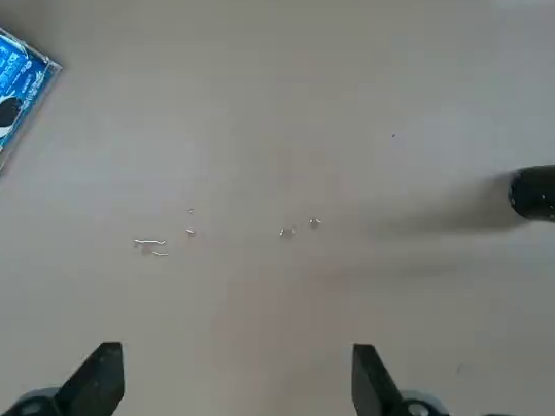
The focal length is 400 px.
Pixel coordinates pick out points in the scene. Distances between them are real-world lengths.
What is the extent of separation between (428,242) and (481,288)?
118 millimetres

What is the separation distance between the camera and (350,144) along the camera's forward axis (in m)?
0.64

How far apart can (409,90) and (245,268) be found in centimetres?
38.0

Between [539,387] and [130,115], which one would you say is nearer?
[130,115]

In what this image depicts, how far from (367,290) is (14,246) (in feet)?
1.88

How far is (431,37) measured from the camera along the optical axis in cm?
63.3

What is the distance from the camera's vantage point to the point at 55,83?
24.10 inches

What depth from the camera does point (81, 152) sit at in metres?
0.62

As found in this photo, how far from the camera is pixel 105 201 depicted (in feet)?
2.05

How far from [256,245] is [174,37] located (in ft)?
1.14

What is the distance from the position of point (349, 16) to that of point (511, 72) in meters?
0.27

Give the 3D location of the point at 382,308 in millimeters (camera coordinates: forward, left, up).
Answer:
(652, -170, -164)

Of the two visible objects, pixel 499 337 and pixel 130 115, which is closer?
pixel 130 115

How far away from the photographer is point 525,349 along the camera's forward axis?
66.6 cm

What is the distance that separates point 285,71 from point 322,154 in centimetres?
14.1

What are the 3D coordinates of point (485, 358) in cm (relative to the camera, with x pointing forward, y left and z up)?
(66.4, -34.4, -25.1)

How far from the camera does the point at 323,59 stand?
627 mm

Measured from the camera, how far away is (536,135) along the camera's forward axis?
647mm

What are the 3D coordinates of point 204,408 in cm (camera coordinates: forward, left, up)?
(64.9, 12.2, -33.5)

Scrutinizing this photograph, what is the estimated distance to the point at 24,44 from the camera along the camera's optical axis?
557mm
